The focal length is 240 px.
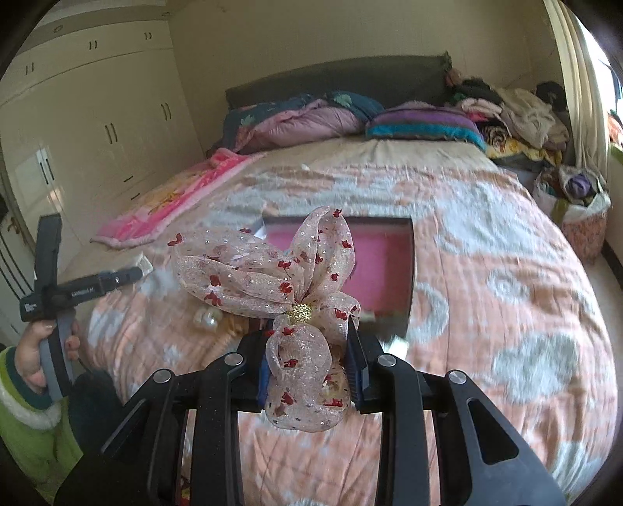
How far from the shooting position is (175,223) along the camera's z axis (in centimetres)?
70.3

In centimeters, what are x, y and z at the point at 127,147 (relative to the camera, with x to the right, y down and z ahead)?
(-183.9, -108.5, 169.3)

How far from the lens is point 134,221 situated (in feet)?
2.698

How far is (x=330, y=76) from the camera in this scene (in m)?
1.628

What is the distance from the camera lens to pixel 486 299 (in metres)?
0.251

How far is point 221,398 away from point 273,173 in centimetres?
87.0

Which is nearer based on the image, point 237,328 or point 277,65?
point 237,328

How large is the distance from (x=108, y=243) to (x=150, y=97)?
7.201 ft

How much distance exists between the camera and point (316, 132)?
1.251 m

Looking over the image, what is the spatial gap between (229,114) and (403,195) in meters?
1.396

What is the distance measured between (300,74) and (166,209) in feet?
5.825

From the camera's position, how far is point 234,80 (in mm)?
1976

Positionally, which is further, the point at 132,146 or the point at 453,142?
the point at 132,146

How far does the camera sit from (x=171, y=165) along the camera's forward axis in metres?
2.281

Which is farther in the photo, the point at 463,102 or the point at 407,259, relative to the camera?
the point at 463,102

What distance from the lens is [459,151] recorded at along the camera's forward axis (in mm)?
783

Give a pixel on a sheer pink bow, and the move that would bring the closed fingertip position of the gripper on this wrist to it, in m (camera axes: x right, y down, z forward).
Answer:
(288, 288), offset (-0.013, -0.018, 0.000)

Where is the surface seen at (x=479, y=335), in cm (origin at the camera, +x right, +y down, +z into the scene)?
(19.9, 9.4, 21.7)

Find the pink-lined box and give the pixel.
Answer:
(382,265)
